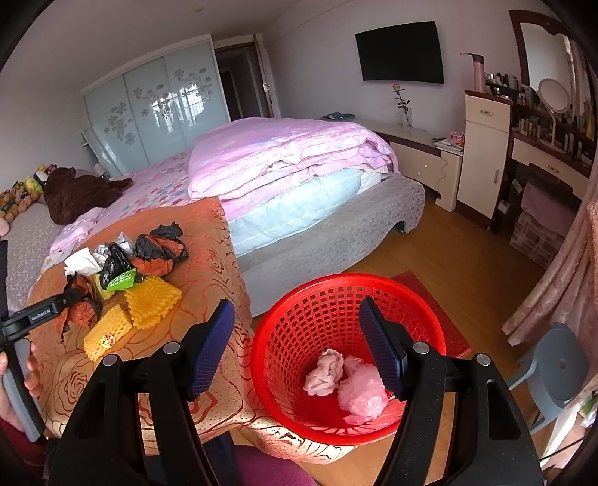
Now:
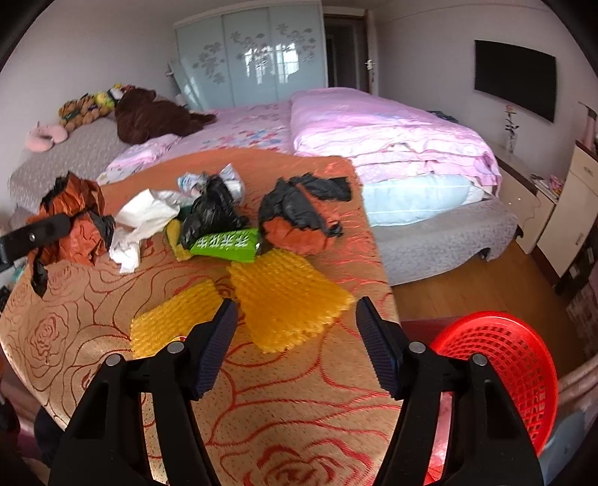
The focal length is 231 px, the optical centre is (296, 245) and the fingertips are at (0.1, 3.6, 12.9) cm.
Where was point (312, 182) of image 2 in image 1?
[163, 230]
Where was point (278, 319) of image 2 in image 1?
[144, 311]
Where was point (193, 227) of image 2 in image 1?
[105, 276]
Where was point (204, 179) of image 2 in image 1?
[107, 246]
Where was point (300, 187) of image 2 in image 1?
[148, 237]
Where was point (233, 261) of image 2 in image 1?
[125, 289]
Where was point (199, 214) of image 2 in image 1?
[107, 267]
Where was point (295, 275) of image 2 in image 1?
[154, 287]
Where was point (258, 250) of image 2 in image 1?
[135, 279]
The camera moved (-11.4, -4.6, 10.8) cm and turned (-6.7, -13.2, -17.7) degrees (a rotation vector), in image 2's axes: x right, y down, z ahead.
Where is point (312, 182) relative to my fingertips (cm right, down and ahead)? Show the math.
Same point in image 1: (163, 230)
Lens distortion: too large to triangulate
Depth by eye ≈ 19.6 cm
Right of the camera ≈ 1.4 cm
Down from the camera ≈ -5.6 cm
Offset = (right, down, depth) - fingertips = (1.4, -5.6, 19.6) - (0.1, 3.6, 12.9) = (1.3, -9.2, 6.7) cm
Is that point where the fingertips would close? no
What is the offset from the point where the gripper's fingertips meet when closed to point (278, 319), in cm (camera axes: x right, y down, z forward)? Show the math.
Same point in image 1: (144, 311)
Lens distortion: large, but it has little effect on this depth
With the camera's turn undone = (144, 311) rotated by (6.7, 13.2, 17.7) degrees = (205, 242)
Disparity in y = 242 - 319 = -77 px
Pixels from centre = 242 - 245 = -3 px
Depth = (focal length · move down - pixels from centre · move ahead) / disparity = (231 · (-4.6) - (-3) · 10.8) / (-77) = (-1062.6 - (-32.4)) / (-77) = -1030.2 / (-77) = 13.4 cm
Right of the camera = (x - centre x) · depth / focal length = (278 - 296) · 13.4 / 231 = -1.0 cm
Down from the camera = (y - centre y) · depth / focal length = (319 - 245) · 13.4 / 231 = 4.3 cm
Offset = (right, down, depth) - fingertips = (-1.0, 4.3, 13.4) - (0.1, 3.6, 12.9) = (-1.1, 0.7, 0.5) cm
Is that point where the fingertips would close? yes
